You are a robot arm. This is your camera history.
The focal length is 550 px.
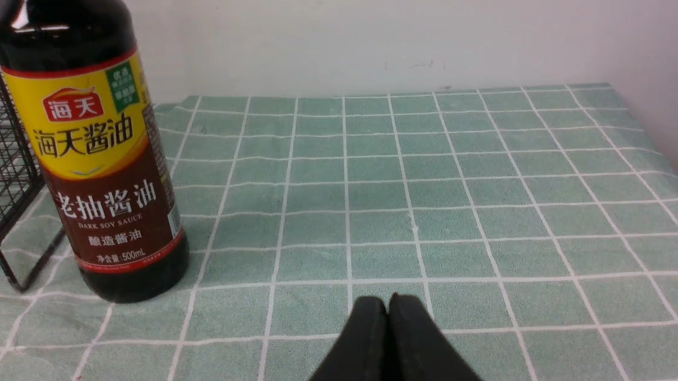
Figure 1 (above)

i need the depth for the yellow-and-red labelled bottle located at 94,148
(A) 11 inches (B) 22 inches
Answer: A
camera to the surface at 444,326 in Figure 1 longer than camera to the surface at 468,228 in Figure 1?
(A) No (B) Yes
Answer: A
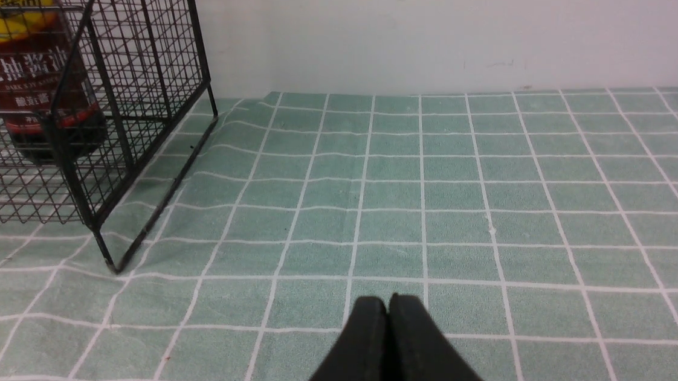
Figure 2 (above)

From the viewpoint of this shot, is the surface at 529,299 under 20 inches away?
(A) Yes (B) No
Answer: A
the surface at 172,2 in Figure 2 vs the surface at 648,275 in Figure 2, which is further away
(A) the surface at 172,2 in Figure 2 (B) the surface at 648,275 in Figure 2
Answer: A
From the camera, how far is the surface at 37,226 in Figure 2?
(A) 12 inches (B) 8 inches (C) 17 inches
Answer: C
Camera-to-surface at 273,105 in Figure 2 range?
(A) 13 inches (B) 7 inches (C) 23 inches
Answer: C
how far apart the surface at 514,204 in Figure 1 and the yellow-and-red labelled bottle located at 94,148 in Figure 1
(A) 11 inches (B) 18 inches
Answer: A
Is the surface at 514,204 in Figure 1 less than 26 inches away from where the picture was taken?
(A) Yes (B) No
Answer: A
